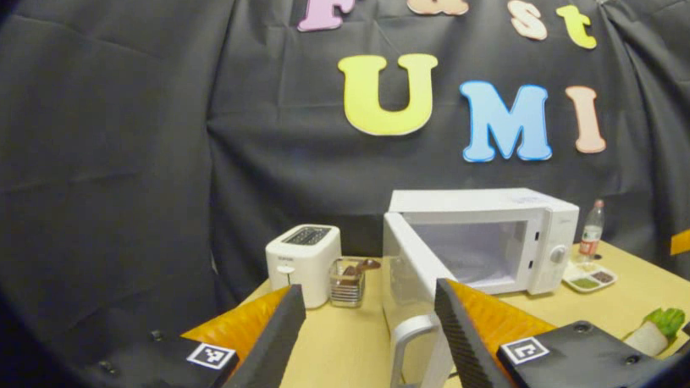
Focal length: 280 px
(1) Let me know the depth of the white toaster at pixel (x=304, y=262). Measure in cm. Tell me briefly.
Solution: The depth is 55.6 centimetres.
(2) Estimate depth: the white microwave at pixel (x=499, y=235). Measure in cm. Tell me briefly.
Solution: Depth: 61.9 centimetres.
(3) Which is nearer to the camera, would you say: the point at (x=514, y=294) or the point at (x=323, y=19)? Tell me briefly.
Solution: It looks like the point at (x=514, y=294) is nearer.
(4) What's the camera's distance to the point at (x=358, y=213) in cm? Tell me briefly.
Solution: 89.3 centimetres or so.
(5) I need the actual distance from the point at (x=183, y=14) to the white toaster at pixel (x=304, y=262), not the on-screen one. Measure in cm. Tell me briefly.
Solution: They're about 98.9 centimetres apart.
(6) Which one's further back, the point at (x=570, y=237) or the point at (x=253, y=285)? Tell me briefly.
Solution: The more distant is the point at (x=253, y=285).
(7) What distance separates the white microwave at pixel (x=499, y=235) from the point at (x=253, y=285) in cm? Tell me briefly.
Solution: Just about 94.6 centimetres.
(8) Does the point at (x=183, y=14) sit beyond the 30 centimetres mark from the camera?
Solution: yes
